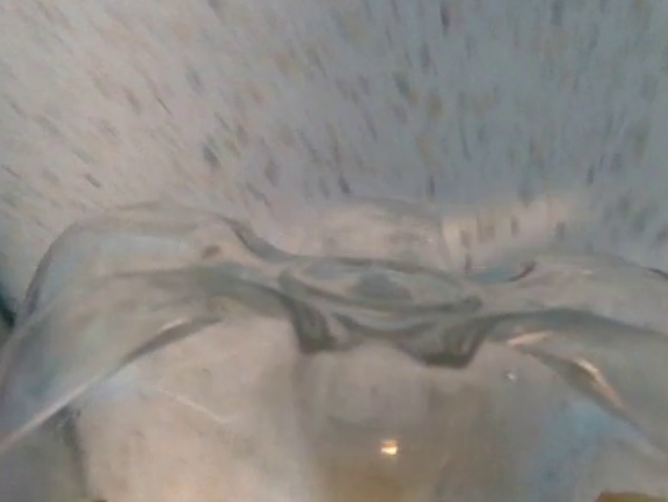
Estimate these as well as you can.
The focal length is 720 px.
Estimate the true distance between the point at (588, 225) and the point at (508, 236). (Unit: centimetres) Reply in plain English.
approx 1.5 cm
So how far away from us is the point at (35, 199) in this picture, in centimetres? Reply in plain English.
Roughly 18.8 cm from the viewpoint.
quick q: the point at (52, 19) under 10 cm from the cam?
No.
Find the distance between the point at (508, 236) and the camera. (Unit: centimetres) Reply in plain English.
14.3 cm from the camera.
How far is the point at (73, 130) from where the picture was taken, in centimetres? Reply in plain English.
Depth: 18.2 cm.
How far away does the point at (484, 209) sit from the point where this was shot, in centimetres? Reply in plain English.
It's roughly 14.5 cm from the lens.
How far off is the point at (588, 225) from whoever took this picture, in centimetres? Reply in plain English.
Roughly 13.8 cm from the viewpoint.
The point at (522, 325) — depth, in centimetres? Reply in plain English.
I'd say 13.5 cm.
